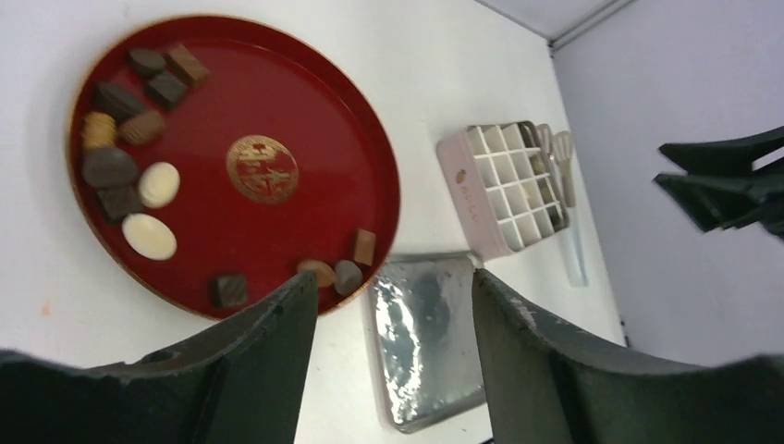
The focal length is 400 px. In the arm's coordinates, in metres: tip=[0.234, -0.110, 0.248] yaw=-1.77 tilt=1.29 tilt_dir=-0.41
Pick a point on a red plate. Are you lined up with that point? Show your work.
Red plate: at (249, 226)
Spot straight below the gripper: (222, 323)
Error right in the image ~ 0.012 m
Error up in the image ~ 0.087 m
Image right, in the arm's axes = (cos(yaw), sin(yaw)) = (cos(-1.77), sin(-1.77)) = (-0.198, -0.980)
Image up, in the arm's axes = (-sin(yaw), cos(yaw)) = (0.980, -0.198)
Move = error right * image right + error up * image up = 0.012 * (-0.198, -0.980) + 0.087 * (0.980, -0.198) = (0.083, -0.029) m
Target = tip + move = (0.234, -0.110) + (0.083, -0.029) = (0.317, -0.139) m
Length of the move = sqrt(0.083**2 + (-0.029)**2) = 0.088 m
Lined up (within 0.02 m)? 0.088 >= 0.02, so no
